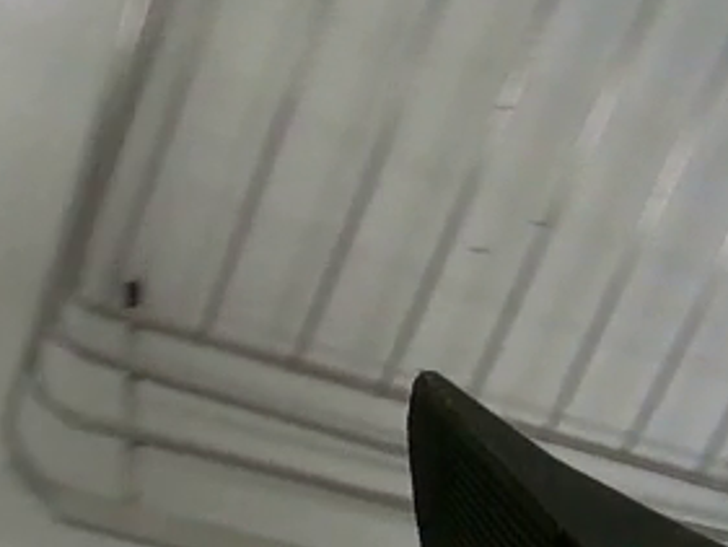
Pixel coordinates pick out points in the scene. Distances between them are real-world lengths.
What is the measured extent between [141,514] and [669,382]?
0.191 metres

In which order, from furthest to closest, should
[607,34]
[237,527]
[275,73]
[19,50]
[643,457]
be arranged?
1. [643,457]
2. [237,527]
3. [607,34]
4. [275,73]
5. [19,50]

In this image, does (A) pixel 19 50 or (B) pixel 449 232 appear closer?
(A) pixel 19 50

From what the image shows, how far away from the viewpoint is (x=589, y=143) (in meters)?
0.338

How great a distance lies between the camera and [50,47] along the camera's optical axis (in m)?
0.283

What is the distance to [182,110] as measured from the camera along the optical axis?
11.78 inches

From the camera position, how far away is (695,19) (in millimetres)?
334

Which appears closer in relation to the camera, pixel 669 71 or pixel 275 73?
pixel 275 73

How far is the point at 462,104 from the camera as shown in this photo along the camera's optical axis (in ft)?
1.056

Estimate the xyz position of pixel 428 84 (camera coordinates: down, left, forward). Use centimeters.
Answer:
(-5.8, -1.9, 31.7)

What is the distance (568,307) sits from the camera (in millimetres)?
355

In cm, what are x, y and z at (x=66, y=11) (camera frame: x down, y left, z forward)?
(-7.5, 8.5, 28.2)

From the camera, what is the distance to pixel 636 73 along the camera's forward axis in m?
0.334

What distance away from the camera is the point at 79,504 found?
1.083 feet

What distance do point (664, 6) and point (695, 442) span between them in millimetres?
157

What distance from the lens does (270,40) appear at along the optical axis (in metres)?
0.300

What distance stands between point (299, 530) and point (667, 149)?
17.8 cm

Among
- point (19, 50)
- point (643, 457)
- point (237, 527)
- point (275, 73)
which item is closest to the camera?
point (19, 50)

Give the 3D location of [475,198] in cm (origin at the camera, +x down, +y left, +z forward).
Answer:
(-2.4, -3.5, 33.3)

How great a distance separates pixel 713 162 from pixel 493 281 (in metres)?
0.083

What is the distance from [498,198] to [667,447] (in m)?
0.119

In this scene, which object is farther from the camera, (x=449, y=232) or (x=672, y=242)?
(x=672, y=242)
